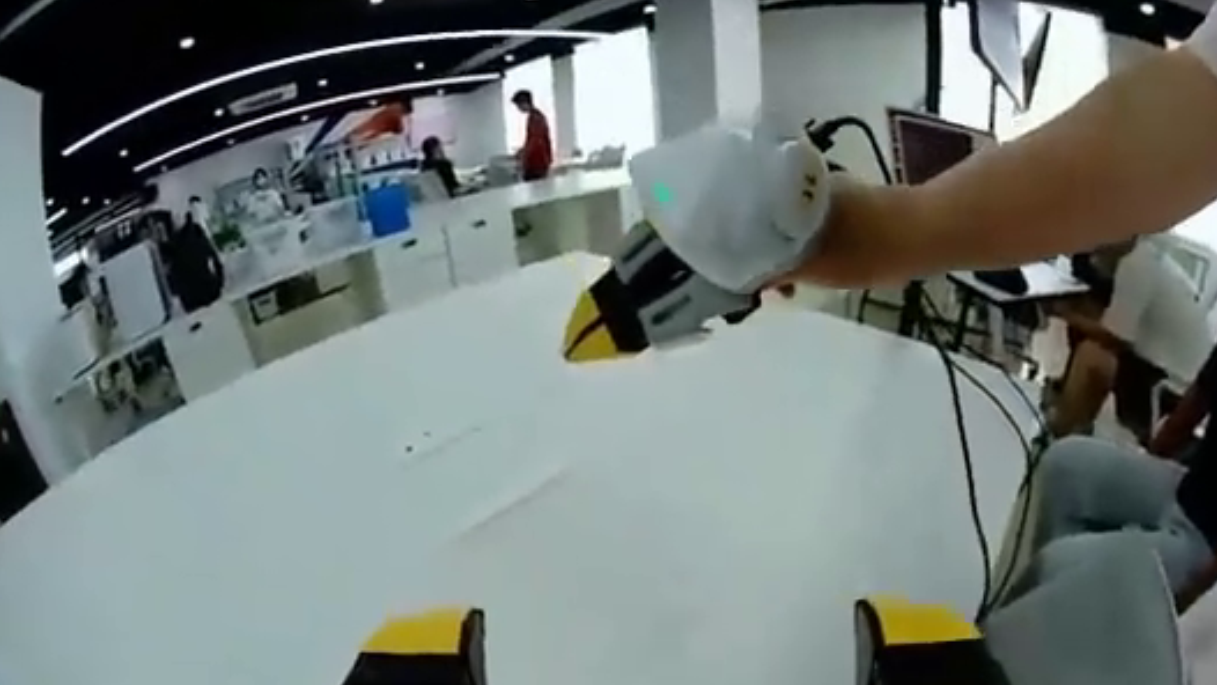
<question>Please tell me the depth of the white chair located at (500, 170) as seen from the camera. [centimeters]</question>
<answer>426.2</answer>
